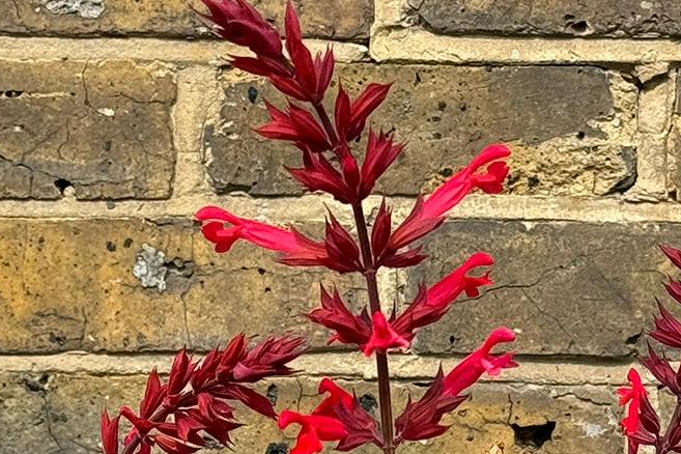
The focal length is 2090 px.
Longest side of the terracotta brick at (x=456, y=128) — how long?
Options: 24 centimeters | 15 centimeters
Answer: 24 centimeters
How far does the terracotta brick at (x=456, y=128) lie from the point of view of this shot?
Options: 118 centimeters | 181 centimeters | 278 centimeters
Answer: 118 centimeters
